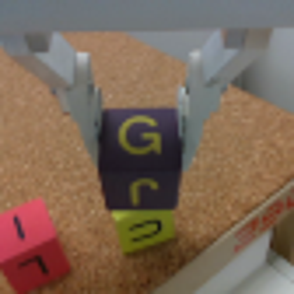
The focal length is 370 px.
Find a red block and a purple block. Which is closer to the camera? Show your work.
Red block: at (33, 257), depth ≈ 20.5 cm
Purple block: at (141, 155), depth ≈ 18.4 cm
Comparison: 18.4 < 20.5
Closer to the camera: purple block
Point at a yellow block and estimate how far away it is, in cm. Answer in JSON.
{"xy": [138, 229], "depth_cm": 22.0}
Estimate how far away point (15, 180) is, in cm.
29.4
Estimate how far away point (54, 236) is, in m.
0.205
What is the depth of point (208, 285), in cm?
28.1
